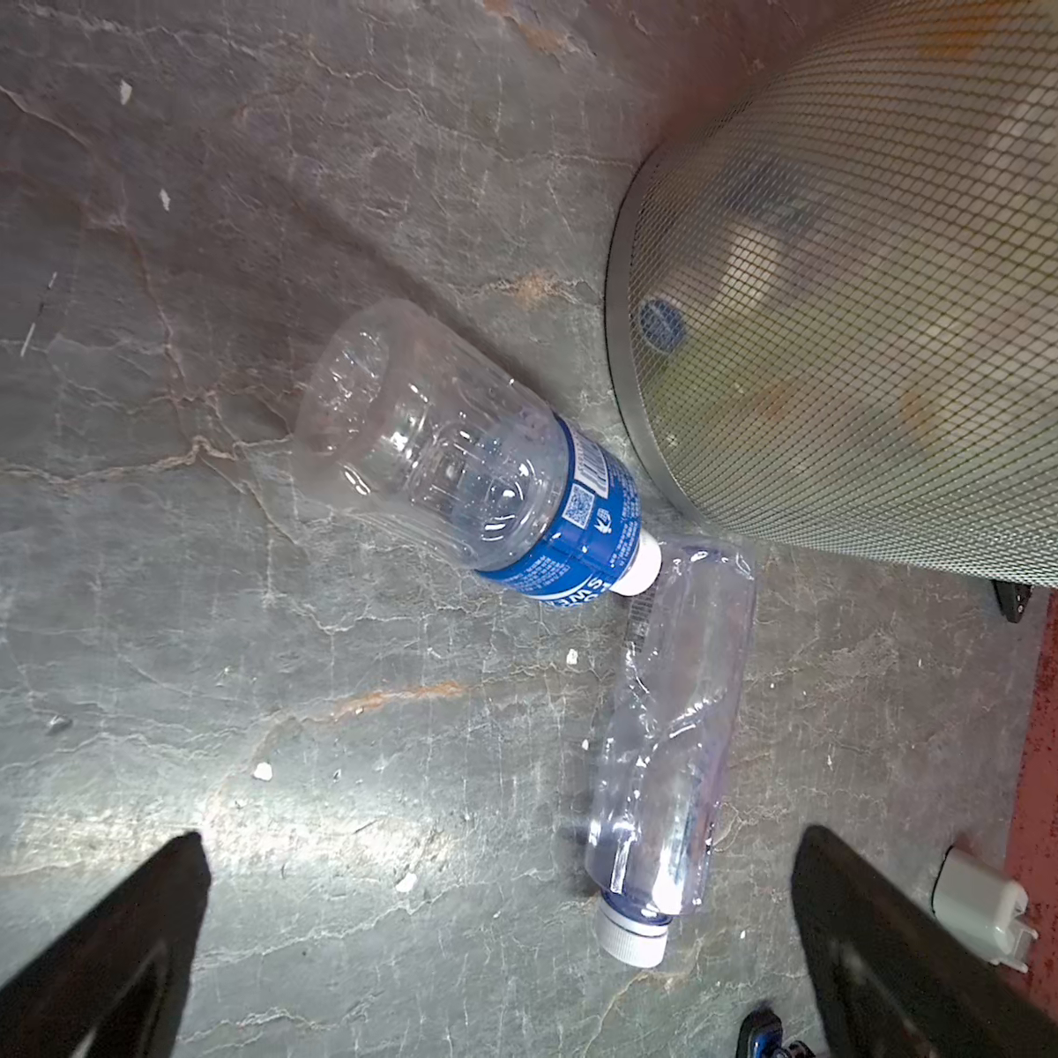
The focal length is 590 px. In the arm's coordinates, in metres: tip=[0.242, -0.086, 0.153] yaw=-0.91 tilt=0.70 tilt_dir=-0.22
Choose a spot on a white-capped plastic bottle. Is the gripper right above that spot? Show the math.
White-capped plastic bottle: pixel (661, 755)
Going straight down, the gripper lands at: (285, 658)
Error right in the image ≈ 0.149 m
Error up in the image ≈ -0.053 m
Image right, in the arm's axes = (cos(yaw), sin(yaw)) = (cos(-0.91), sin(-0.91)) = (0.614, -0.790)
Image up, in the arm's axes = (-sin(yaw), cos(yaw)) = (0.790, 0.614)
Move = error right × image right + error up × image up = 0.149 × (0.614, -0.790) + (-0.053) × (0.790, 0.614) = (0.050, -0.150) m
Target = tip + move = (0.242, -0.086) + (0.050, -0.150) = (0.292, -0.236) m
Distance to move = √(0.050² + (-0.150)²) = 0.158 m
Lined up (within 0.02 m)? 0.158 ≥ 0.02, so no
